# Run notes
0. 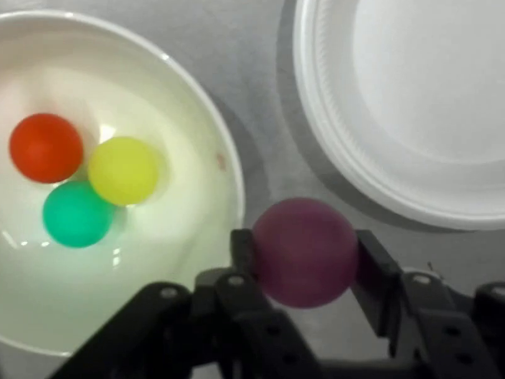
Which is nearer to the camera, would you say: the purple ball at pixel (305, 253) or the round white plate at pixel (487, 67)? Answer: purple ball
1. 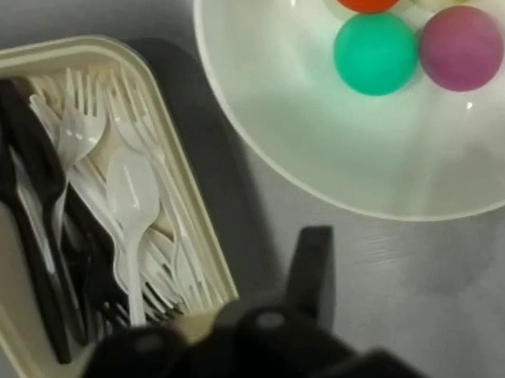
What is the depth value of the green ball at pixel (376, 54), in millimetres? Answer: 312
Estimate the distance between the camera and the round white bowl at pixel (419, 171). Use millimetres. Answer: 332
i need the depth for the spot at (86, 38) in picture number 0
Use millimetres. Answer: 212
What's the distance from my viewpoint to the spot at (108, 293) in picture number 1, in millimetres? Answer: 451
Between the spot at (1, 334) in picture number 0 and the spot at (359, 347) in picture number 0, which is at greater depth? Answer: spot at (359, 347) in picture number 0
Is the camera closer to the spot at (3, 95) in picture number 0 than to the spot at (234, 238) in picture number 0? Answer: no
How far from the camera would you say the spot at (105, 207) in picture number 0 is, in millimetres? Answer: 259
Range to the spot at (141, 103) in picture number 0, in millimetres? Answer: 260
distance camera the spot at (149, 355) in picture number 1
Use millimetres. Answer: 111
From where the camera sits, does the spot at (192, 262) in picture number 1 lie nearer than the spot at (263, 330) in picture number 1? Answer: no
